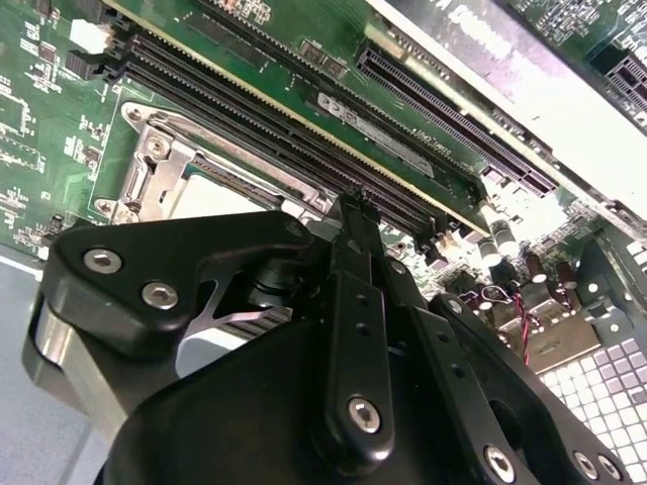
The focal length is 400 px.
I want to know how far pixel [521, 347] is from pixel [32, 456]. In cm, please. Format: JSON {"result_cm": 23.2}
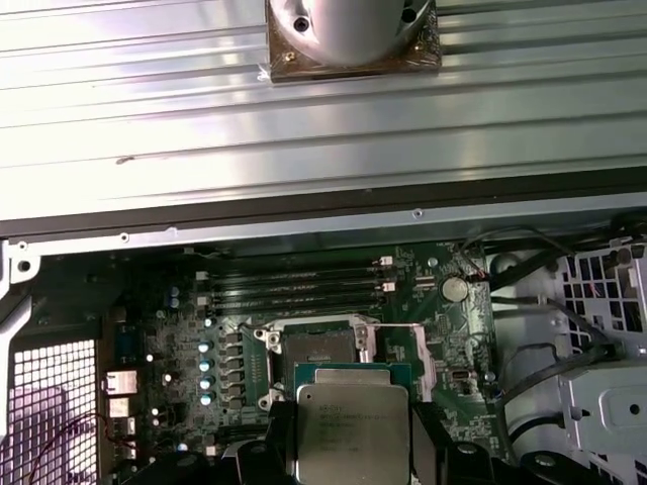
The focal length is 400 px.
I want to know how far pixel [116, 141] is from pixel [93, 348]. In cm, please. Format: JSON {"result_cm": 19.1}
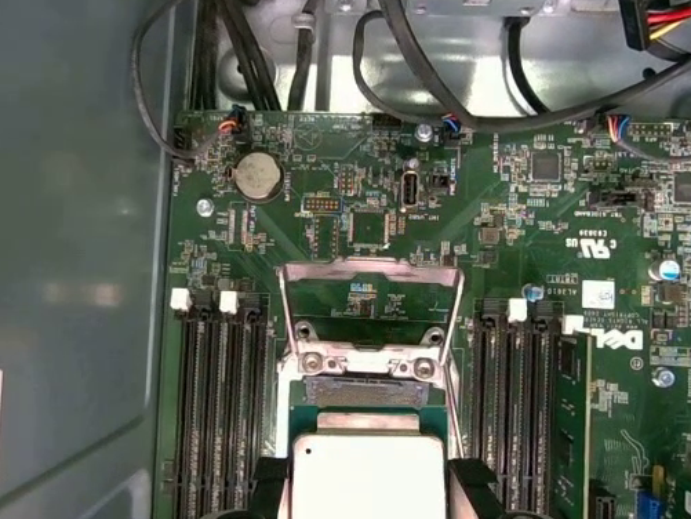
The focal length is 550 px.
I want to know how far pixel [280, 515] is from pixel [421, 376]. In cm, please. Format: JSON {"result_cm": 11.3}
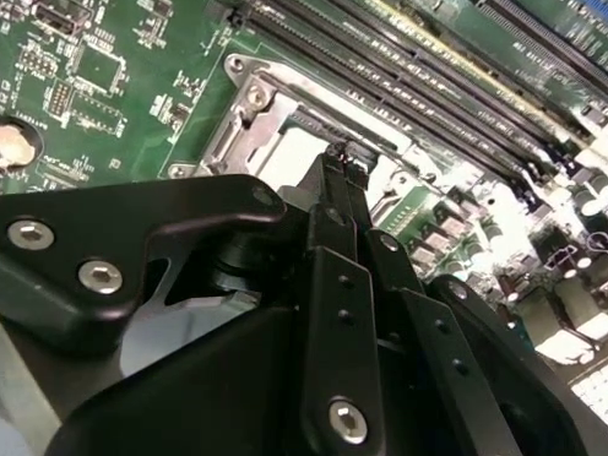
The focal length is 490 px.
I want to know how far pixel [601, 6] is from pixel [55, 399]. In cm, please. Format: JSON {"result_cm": 18.4}
